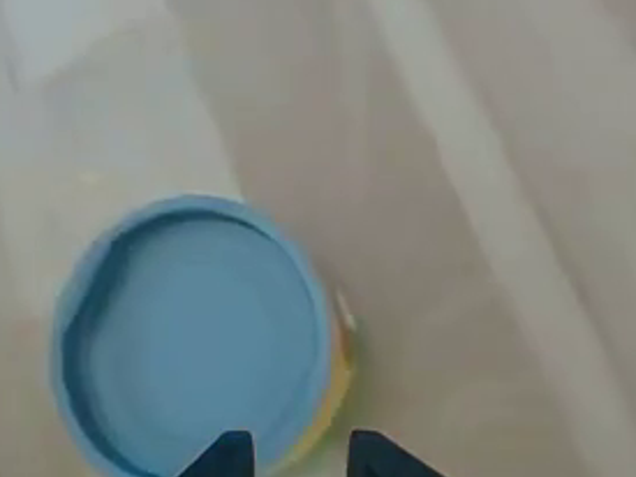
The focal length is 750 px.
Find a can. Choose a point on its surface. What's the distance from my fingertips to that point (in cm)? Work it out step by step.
Where the fingertips would meet: pixel (295, 463), depth ~ 11.0 cm
Can: pixel (193, 336), depth ~ 16.3 cm
Ahead = object depth - fingertip depth = 16.3 - 11.0 = 5.3 cm
Right of the fingertips ~ -1.7 cm
Down from the fingertips ~ -1.8 cm
Distance = sqrt(ahead**2 + right**2 + down**2) = sqrt(5.3**2 + (-1.7)**2 + (-1.8)**2) = 5.8 cm
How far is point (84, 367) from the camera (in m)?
0.17
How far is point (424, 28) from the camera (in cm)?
18.0
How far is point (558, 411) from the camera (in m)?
0.16
